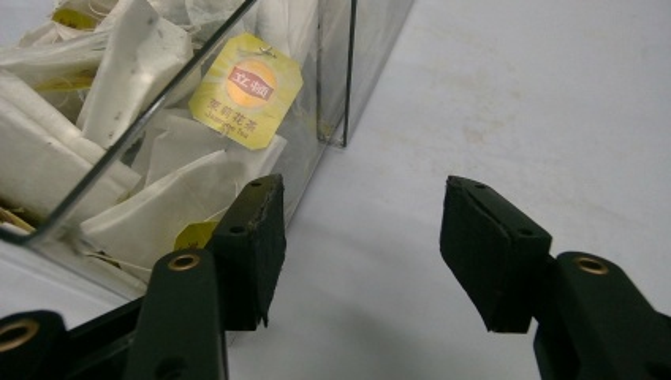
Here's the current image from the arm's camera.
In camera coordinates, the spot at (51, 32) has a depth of 14.4 centimeters.
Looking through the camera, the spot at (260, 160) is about 11.6 centimeters away.
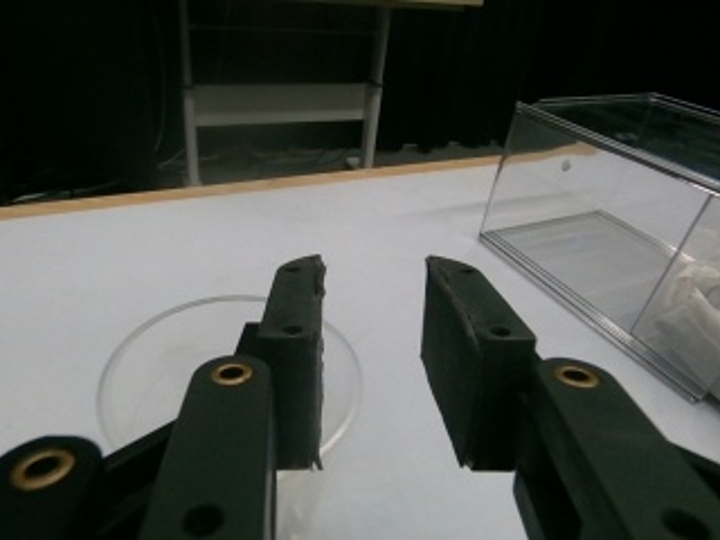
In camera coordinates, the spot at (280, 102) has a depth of 180.6 centimeters.
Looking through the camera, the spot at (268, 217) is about 40.5 centimeters away.
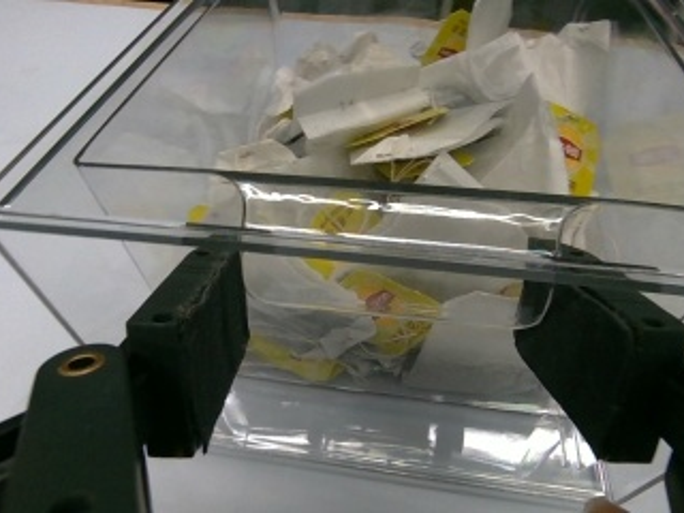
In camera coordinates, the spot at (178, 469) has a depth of 16.6 centimeters.
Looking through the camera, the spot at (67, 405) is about 5.8 centimeters away.
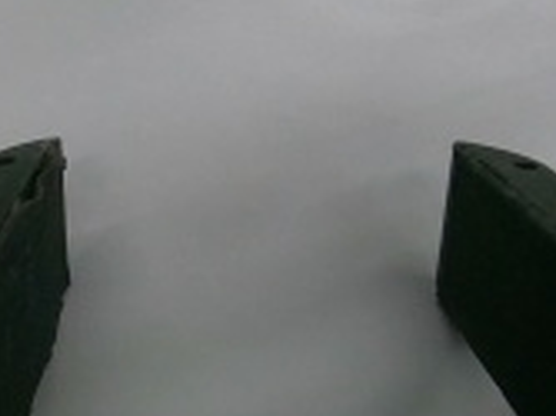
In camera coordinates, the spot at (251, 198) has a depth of 11.8 centimeters.
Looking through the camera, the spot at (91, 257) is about 11.1 centimeters away.
